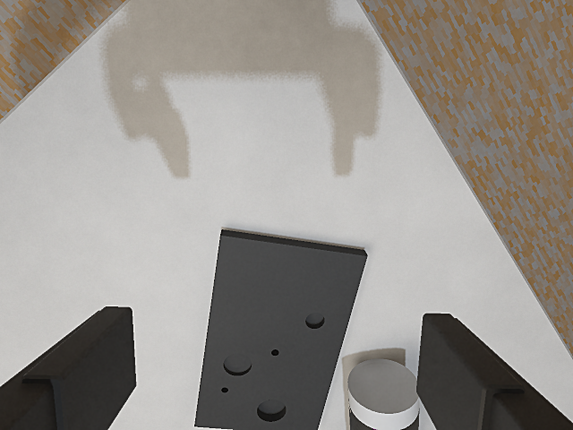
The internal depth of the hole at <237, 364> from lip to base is 3 mm.
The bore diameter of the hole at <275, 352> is 5 mm.
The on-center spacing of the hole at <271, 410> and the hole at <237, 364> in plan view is 50 mm.
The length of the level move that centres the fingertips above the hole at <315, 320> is 84 mm.
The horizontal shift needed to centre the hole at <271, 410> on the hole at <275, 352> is 53 mm.
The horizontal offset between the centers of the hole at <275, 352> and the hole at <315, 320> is 37 mm.
